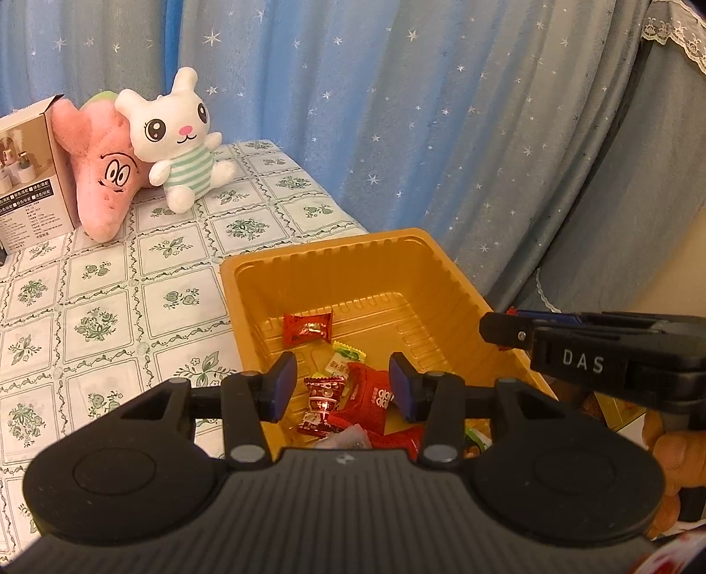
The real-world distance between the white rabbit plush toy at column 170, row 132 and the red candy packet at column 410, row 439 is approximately 41.6 centimeters.
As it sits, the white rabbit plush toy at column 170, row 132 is 15.8 centimeters tall.
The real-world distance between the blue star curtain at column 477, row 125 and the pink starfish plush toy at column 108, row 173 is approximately 85.9 centimeters.
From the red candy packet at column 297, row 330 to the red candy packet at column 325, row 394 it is 7.0 centimeters.
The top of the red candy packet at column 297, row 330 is 1.7 centimeters above the table.
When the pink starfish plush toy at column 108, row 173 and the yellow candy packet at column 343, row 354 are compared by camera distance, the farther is the pink starfish plush toy.
